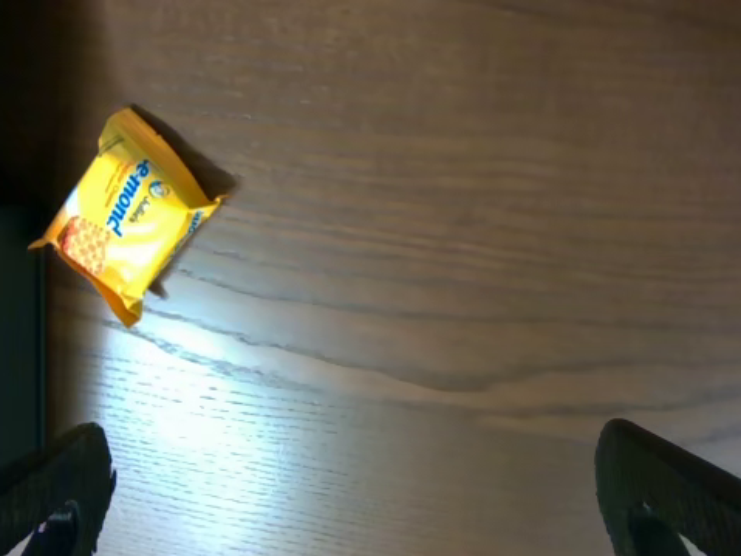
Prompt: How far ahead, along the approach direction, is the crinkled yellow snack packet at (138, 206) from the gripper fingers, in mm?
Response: In the pointing direction, the distance still to close between the jaws and the crinkled yellow snack packet at (138, 206) is 139 millimetres.

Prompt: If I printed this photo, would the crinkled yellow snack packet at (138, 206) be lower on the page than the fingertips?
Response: No.

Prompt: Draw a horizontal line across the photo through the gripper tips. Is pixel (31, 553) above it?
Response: No.

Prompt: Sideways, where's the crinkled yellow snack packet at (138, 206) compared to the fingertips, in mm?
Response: With respect to the gripper tips, the lateral displacement of the crinkled yellow snack packet at (138, 206) is 91 millimetres left.

